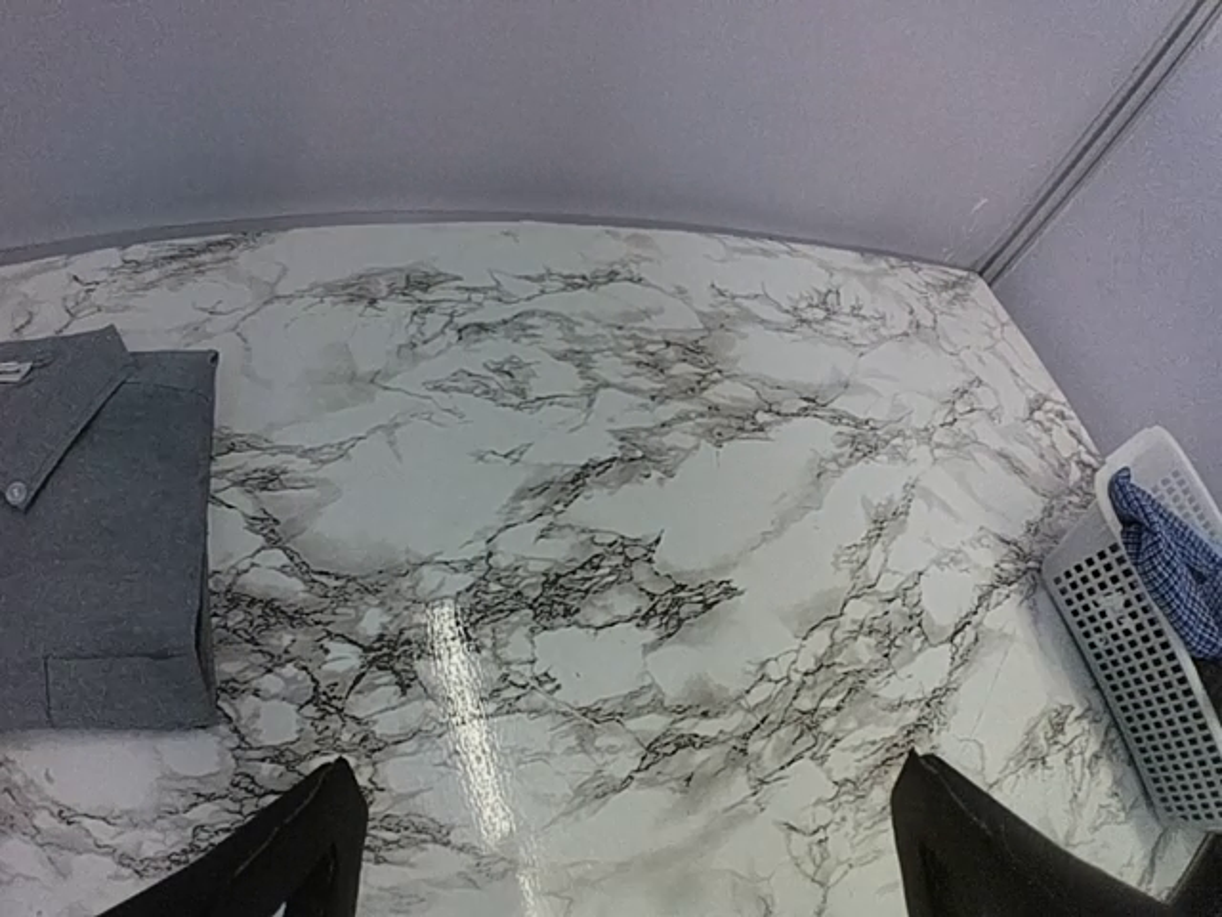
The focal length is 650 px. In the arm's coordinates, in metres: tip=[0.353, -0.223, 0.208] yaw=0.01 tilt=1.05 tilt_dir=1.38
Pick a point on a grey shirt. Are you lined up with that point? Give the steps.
Grey shirt: at (104, 425)
Where the gripper would land if lowered vertically: (483, 832)
Gap right in the picture ≈ -0.224 m
Gap up in the picture ≈ 0.157 m
Picture right, in the arm's axes = (cos(yaw), sin(yaw)) = (cos(0.01), sin(0.01)) = (1.000, 0.010)
Picture up, in the arm's axes = (-sin(yaw), cos(yaw)) = (-0.010, 1.000)
Move = gap right × picture right + gap up × picture up = -0.224 × (1.000, 0.010) + 0.157 × (-0.010, 1.000) = (-0.226, 0.155) m
New position = tip + move = (0.353, -0.223) + (-0.226, 0.155) = (0.127, -0.068) m
Length of the move = √((-0.226)² + 0.155²) = 0.274 m
Lined up (within 0.02 m)? 0.274 ≥ 0.02, so no
